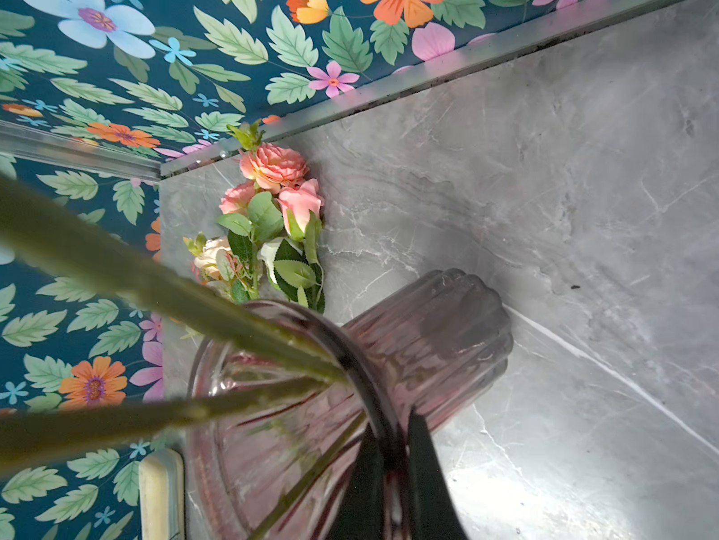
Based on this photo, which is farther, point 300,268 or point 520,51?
point 300,268

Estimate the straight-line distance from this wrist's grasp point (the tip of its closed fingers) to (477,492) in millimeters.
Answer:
249

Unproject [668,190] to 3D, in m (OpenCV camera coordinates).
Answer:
(0.222, -0.053, 0.196)

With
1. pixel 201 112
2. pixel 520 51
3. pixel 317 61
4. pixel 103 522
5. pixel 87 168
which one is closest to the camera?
pixel 520 51

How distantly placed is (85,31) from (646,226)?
49.3 cm

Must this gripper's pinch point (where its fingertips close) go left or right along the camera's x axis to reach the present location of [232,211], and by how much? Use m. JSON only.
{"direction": "left", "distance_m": 0.158}

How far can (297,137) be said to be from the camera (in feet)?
1.311

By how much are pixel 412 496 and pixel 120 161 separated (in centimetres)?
68.5

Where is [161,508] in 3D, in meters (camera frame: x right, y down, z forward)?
(-0.319, 0.361, 0.530)

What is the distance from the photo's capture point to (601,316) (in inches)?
8.63

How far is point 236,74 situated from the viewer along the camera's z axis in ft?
1.096

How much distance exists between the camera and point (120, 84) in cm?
35.9

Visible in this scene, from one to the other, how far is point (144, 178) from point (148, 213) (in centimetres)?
6.1

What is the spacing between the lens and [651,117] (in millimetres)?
201

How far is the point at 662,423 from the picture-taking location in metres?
0.199

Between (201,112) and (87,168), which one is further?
(87,168)

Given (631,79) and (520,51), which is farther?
(520,51)

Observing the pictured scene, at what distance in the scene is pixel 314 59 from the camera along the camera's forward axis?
0.305m

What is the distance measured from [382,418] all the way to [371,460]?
0.034ft

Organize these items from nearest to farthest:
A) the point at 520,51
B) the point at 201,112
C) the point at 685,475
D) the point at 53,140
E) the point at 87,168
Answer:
the point at 685,475 < the point at 520,51 < the point at 201,112 < the point at 53,140 < the point at 87,168

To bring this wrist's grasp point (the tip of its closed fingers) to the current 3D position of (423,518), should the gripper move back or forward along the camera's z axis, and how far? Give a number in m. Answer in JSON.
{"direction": "back", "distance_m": 0.036}

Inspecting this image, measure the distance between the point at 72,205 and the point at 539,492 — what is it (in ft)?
2.410

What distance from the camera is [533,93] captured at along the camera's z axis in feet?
0.807

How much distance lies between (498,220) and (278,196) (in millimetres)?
241

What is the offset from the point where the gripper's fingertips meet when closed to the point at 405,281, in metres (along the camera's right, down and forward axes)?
(0.041, -0.038, 0.218)

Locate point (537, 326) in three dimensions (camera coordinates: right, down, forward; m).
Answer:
(0.152, 0.044, 0.245)

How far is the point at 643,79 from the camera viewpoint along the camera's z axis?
204 mm
